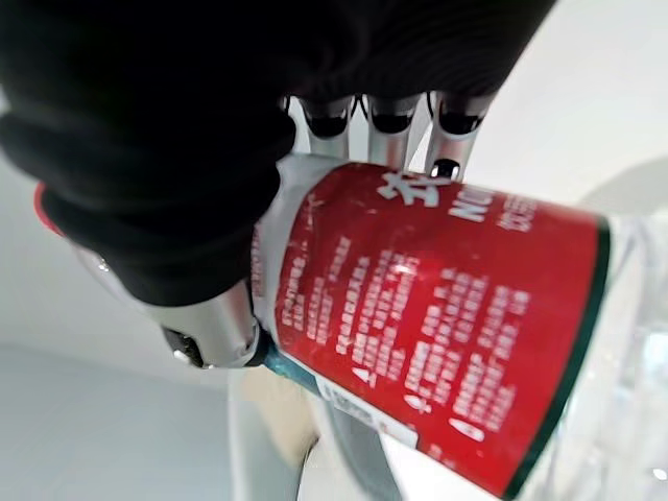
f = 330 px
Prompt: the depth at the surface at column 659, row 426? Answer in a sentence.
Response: Measured from the camera, the surface at column 659, row 426 is 6.4 centimeters away.

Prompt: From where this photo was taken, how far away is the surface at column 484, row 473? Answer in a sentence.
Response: The surface at column 484, row 473 is at a depth of 7.4 centimeters.

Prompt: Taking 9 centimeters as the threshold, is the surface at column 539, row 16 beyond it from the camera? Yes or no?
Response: no

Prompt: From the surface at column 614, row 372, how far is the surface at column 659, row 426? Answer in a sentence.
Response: Measured point to point, the surface at column 614, row 372 and the surface at column 659, row 426 are 1.3 centimeters apart.

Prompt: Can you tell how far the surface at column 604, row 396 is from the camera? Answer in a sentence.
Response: The z-distance from the camera to the surface at column 604, row 396 is 6.8 centimeters.

